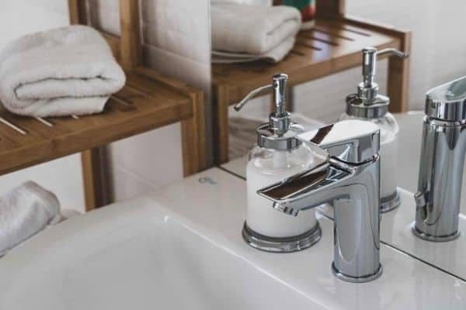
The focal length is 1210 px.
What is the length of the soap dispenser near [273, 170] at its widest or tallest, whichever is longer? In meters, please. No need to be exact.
0.2 m
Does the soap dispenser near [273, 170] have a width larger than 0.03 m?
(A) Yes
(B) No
(A) Yes
